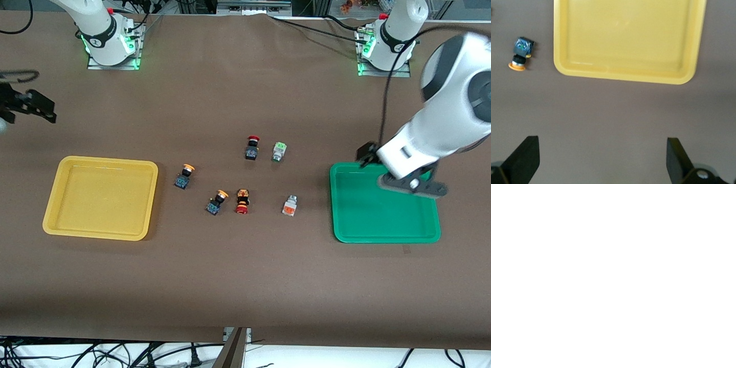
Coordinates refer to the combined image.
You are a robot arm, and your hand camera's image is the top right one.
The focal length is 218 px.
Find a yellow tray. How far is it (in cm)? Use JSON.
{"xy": [629, 74], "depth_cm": 51.3}
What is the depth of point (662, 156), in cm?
58.8
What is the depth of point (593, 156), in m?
0.600
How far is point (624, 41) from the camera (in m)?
0.519
